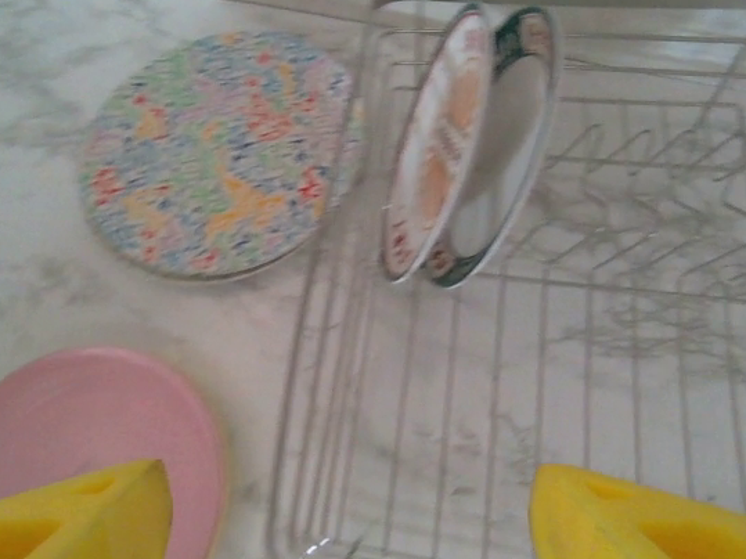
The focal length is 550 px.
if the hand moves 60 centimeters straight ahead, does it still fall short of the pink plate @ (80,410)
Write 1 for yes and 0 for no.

0

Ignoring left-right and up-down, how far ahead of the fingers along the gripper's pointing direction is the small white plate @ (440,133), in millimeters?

314 millimeters

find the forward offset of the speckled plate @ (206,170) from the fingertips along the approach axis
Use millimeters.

396 millimeters

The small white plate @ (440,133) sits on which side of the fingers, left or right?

right

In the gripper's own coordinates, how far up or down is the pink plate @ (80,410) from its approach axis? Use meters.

down by 0.18 meters

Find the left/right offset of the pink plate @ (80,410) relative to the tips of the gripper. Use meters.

left by 0.20 meters

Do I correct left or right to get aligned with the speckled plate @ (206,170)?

left

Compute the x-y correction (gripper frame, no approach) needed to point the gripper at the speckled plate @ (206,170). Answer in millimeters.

left by 126 millimeters, down by 38 millimeters

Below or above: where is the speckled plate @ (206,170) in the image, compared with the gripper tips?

above

